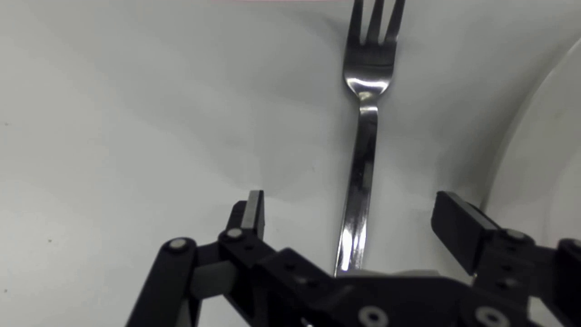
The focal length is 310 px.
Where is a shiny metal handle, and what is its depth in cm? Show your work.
Location: (356, 211)
Endpoints: (348, 186), (370, 190)
Span in pixels = √((370 − 348)² + (190 − 186)²) = 22 px
Real span ≈ 1.2 cm
Distance from the camera = focal length × real span / span in pixels = 310 × 1.2 / 22 = 16.9 cm
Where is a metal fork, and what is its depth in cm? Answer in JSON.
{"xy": [370, 57], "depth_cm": 15.5}
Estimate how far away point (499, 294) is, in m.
0.079
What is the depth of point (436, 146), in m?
0.165
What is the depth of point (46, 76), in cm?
16.3
